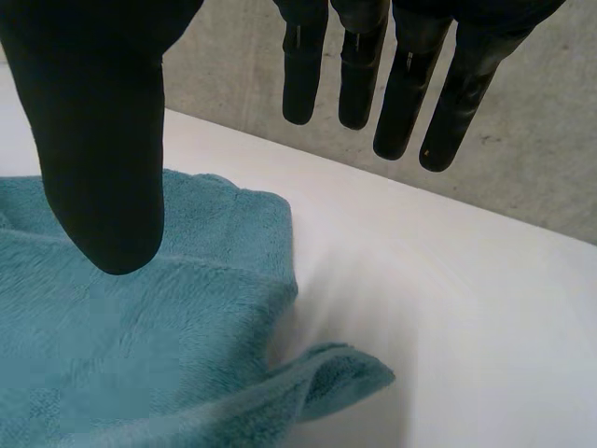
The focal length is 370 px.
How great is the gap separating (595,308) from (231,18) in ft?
2.22

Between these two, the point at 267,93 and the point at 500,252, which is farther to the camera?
the point at 267,93

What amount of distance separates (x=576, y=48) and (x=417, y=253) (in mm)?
347

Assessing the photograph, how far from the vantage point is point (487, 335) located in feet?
1.26

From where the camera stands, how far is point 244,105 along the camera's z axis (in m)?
0.68

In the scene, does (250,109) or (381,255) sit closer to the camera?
(381,255)

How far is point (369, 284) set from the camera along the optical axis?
414mm

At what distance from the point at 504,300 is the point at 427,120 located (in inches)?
11.57

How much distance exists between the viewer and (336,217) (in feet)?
1.62

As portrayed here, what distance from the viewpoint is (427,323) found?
0.39 meters

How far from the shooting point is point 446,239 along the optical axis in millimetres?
515

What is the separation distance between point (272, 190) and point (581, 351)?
15.75 inches

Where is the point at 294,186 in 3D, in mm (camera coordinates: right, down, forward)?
(-1, -51, 545)

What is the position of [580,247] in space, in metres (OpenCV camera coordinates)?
(0.430, 0.040, 0.548)

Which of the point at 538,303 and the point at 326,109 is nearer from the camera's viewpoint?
the point at 538,303

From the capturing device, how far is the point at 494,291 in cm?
44.2

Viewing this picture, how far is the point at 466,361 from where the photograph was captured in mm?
356
